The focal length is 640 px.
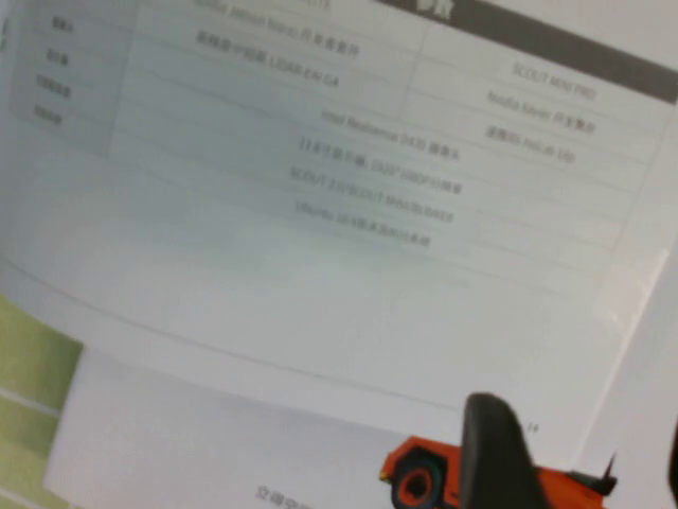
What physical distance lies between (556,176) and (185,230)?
9.4 centimetres

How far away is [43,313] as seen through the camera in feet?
0.59

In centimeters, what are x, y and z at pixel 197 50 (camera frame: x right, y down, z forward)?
(-3.3, -5.2, 15.3)

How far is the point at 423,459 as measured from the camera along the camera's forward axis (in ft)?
0.63

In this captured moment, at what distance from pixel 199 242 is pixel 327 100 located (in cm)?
4.9

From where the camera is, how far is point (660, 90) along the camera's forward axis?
0.500 feet

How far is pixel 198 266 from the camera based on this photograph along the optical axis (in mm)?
168

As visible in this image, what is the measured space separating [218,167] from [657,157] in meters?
0.11

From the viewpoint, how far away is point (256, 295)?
0.17 metres

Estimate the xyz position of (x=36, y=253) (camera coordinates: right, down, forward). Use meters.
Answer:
(-0.081, -0.004, 0.174)

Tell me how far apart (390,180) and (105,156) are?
0.236 feet

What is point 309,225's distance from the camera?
0.531 feet

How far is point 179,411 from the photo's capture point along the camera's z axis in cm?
19.6

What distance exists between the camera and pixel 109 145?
0.16m

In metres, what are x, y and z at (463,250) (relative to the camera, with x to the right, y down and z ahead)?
(0.032, -0.005, 0.164)

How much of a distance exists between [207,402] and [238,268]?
5.0cm

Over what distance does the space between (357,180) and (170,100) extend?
50 millimetres

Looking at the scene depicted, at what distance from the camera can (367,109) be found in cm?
15.4
